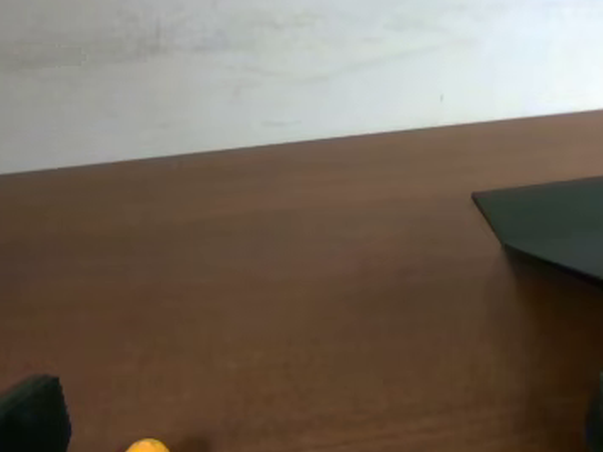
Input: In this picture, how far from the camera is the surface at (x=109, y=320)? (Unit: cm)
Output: 39.5 centimetres
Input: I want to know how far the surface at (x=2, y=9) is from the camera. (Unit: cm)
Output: 55.7 centimetres
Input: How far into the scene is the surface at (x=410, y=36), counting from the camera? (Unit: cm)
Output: 57.8 centimetres
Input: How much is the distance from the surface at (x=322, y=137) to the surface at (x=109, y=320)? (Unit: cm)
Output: 33.4 centimetres
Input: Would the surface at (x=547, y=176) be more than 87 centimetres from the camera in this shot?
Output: No
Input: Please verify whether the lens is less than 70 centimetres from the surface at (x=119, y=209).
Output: Yes
